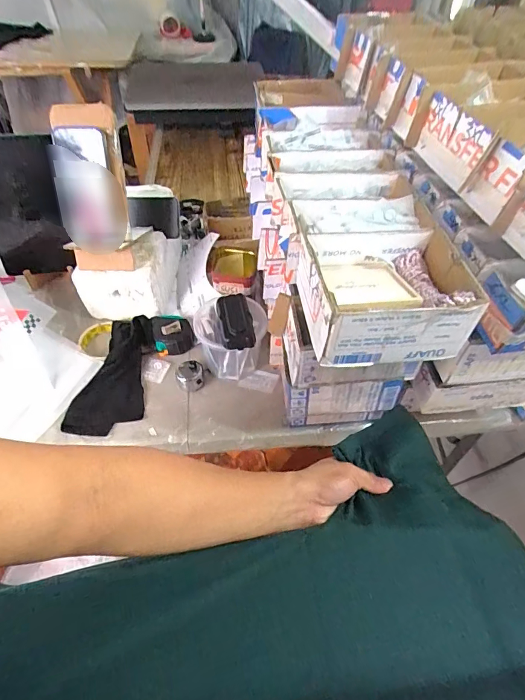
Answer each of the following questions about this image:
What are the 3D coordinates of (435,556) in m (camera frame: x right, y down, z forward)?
(0.179, 0.212, 0.429)

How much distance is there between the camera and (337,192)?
1.819ft

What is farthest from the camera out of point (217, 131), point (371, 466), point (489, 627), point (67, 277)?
point (217, 131)

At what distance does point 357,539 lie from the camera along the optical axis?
435 millimetres

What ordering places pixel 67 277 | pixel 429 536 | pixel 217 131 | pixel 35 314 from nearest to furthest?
pixel 429 536, pixel 35 314, pixel 67 277, pixel 217 131

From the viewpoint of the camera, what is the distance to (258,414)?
2.209 feet

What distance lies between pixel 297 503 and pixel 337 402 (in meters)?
0.156

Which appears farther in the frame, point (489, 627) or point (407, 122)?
point (407, 122)

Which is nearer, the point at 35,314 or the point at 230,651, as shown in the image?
the point at 230,651

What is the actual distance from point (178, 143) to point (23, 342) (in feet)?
3.935

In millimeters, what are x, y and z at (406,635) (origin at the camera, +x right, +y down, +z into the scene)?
(131, 260, 380)

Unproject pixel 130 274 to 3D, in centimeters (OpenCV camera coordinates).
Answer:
(-23.5, -13.4, 74.4)

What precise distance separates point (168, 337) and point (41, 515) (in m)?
0.491

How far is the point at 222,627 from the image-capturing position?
1.217 ft

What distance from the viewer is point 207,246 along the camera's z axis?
0.873 m

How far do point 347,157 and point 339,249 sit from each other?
0.182 metres

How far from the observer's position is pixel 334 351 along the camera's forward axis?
0.404m

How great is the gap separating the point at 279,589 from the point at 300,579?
0.023m

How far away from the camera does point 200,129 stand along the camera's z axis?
1525 mm

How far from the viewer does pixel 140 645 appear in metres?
0.360

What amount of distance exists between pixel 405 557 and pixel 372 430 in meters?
0.163

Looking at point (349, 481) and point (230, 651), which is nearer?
point (230, 651)

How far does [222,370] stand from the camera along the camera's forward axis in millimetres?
722
